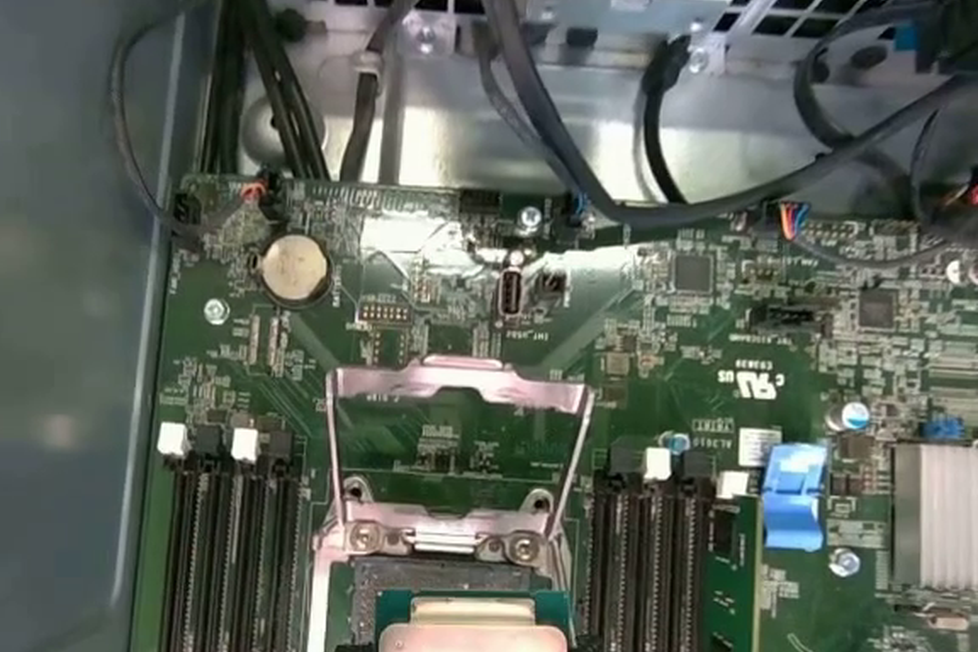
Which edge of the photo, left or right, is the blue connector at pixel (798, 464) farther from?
left
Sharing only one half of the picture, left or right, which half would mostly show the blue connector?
right
